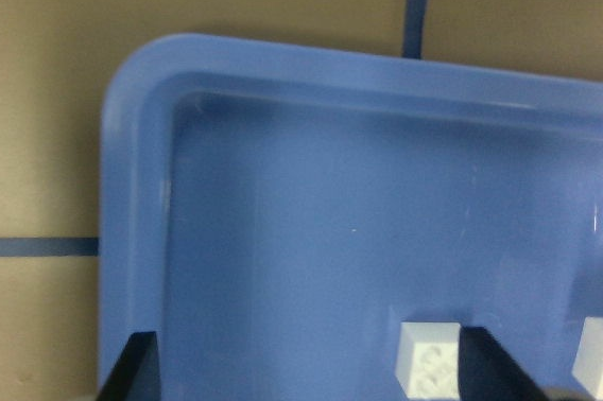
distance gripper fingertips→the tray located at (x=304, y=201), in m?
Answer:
0.111 m
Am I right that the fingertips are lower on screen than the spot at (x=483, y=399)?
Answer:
no
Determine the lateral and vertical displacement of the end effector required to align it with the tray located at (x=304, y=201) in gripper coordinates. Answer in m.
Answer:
right: 0.007 m, up: 0.026 m
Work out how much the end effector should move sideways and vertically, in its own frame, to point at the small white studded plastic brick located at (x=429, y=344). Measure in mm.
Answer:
right: 80 mm, down: 58 mm
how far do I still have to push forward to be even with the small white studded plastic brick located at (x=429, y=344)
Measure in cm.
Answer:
11.6 cm
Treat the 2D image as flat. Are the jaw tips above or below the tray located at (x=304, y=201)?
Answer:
below
